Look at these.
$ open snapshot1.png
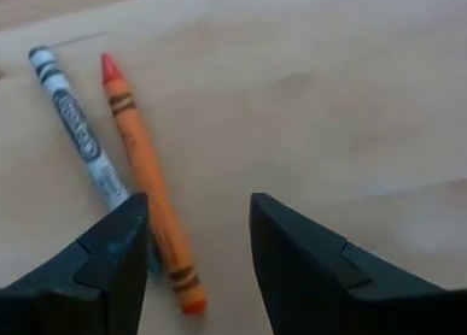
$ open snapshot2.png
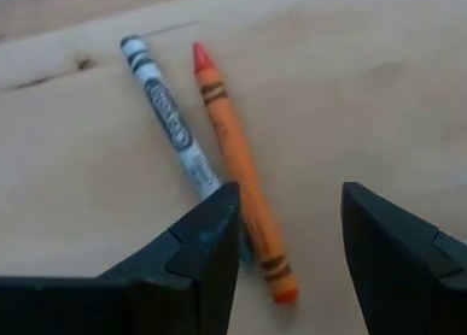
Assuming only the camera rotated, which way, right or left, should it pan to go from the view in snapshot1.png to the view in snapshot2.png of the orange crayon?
Left

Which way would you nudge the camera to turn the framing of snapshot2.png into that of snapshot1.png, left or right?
Right

